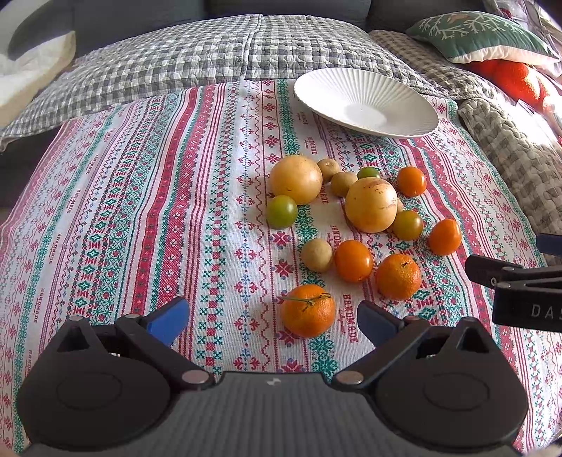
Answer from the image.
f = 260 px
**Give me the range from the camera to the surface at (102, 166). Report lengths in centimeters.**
29.1 cm

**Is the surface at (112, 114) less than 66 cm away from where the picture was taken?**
yes

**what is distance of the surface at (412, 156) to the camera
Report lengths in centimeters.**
28.3 cm

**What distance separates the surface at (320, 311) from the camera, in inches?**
6.6 in

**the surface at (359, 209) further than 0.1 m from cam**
yes

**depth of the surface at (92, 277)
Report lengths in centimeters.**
20.8 cm

